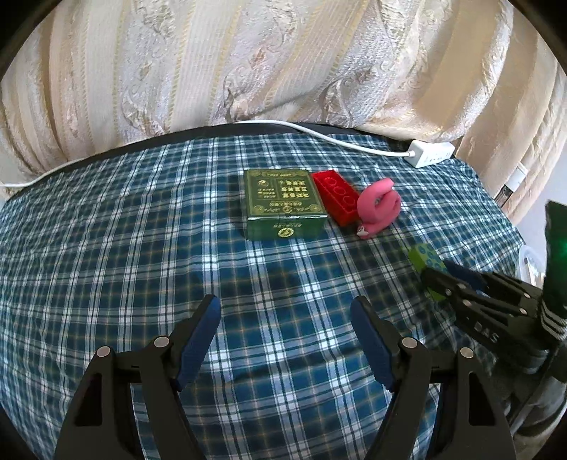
(1) Is the pixel column number of the white power strip at x=428, y=154 lower than that of the image's centre column?
Solution: no
(2) Reading the photo left to right like a line of English text, do you come to the white power strip at x=428, y=154 after or before the photo's centre?
Solution: after
